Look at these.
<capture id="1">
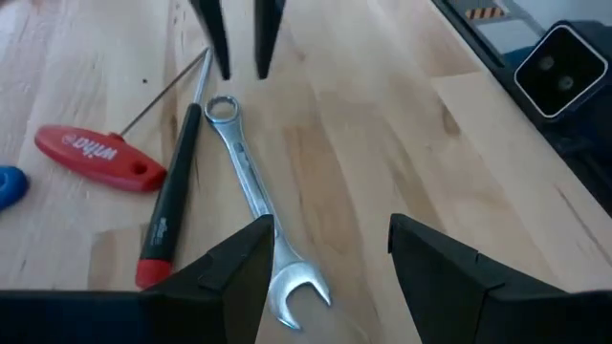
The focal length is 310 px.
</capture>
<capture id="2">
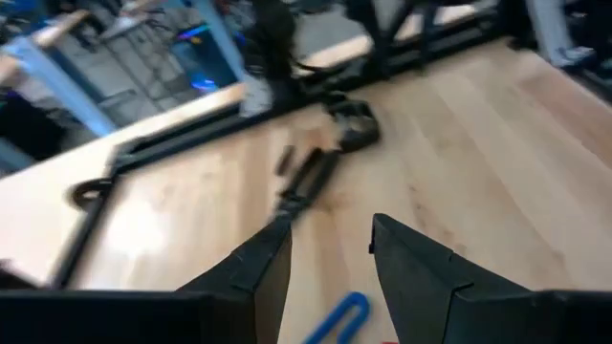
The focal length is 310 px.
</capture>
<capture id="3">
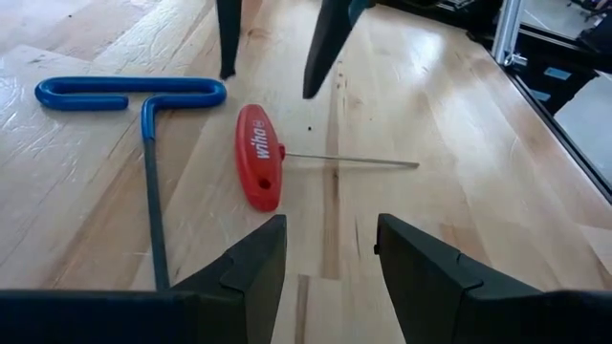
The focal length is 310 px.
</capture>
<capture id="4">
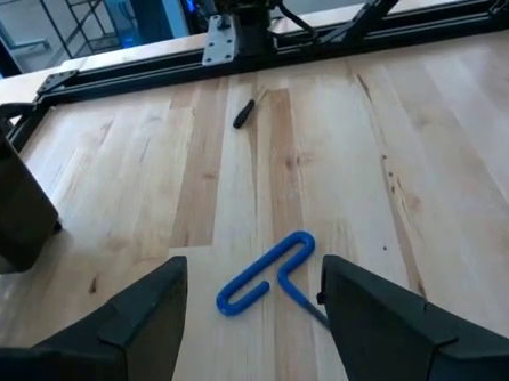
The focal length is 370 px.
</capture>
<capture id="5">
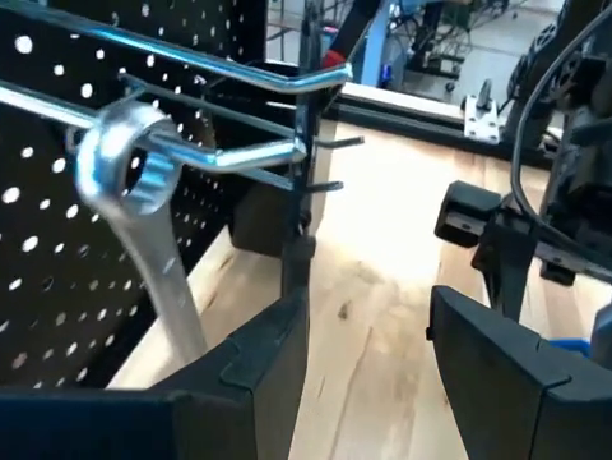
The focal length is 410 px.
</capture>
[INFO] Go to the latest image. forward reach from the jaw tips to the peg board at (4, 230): 0.07 m
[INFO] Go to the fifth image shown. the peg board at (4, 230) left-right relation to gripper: Left
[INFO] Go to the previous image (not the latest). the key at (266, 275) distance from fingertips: 0.22 m
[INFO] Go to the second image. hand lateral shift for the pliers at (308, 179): Left 0.01 m
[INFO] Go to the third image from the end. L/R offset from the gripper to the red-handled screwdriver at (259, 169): Left 0.04 m
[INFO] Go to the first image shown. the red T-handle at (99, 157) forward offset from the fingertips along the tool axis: 0.05 m
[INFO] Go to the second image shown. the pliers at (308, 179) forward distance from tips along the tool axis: 0.28 m
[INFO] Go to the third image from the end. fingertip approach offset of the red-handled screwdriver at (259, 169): 0.05 m
